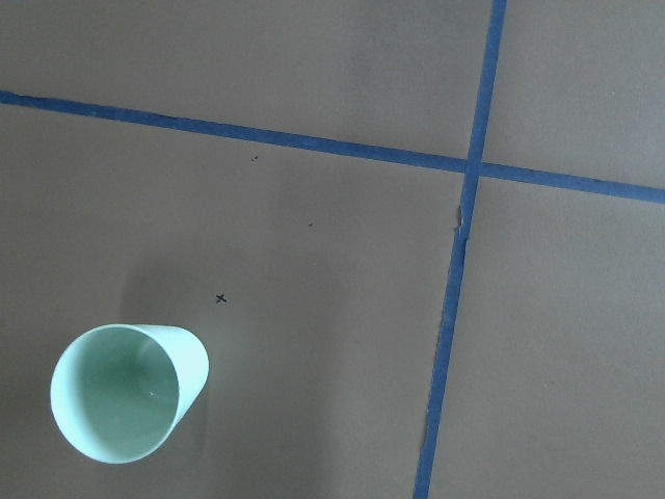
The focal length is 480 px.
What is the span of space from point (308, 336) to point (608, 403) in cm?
21.6

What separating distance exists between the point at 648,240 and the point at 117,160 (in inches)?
15.41

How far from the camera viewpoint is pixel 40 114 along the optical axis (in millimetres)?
367

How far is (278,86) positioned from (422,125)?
4.34 inches

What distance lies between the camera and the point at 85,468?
35.1 centimetres

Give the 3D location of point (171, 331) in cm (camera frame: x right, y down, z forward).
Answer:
(-10.7, 5.5, 31.9)

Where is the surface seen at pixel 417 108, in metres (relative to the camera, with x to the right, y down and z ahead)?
(0.061, -0.102, 0.353)

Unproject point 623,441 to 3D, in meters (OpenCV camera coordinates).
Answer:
(0.203, 0.135, 0.334)

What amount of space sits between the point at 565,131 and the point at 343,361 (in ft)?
0.757

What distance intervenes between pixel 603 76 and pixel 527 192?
102 mm

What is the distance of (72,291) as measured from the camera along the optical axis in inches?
14.11

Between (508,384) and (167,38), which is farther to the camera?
(167,38)

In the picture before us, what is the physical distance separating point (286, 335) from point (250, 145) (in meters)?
0.143

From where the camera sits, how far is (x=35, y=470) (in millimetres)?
353

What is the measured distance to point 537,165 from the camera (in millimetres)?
347

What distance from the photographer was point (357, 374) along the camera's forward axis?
1.133 ft

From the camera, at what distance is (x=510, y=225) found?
345 mm

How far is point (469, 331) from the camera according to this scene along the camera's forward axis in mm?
343

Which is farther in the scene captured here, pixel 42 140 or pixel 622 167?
pixel 42 140

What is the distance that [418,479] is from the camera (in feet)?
1.114
